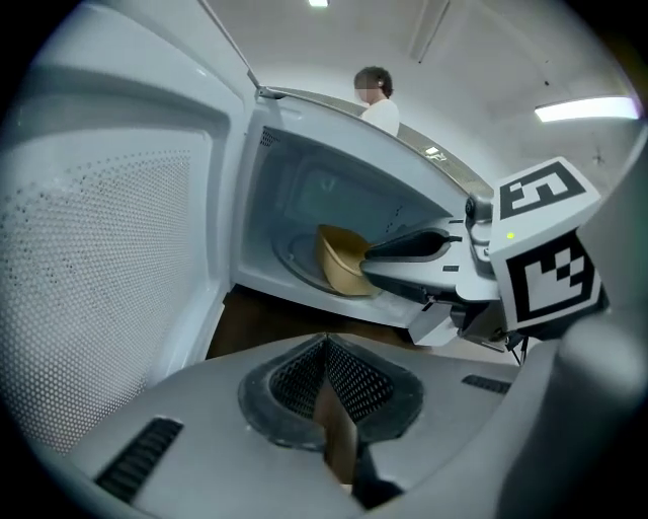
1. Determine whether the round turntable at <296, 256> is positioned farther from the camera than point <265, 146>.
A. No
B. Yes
B.
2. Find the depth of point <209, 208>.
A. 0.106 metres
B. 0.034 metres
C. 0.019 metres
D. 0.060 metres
A.
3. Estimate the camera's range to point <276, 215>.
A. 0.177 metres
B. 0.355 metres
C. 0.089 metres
B.
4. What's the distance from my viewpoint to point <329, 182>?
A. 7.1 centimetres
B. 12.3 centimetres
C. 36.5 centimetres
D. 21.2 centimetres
C.
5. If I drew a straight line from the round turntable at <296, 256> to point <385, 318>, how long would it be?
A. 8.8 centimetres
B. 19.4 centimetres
B.
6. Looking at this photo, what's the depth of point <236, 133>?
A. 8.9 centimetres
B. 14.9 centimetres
A.
